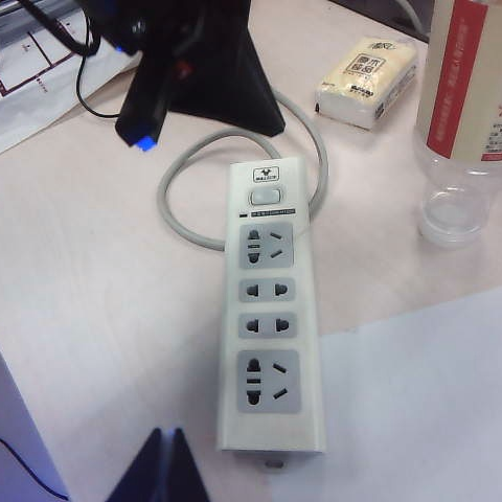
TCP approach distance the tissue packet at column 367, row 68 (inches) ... 13.8
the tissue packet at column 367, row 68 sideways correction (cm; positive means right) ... +13.0
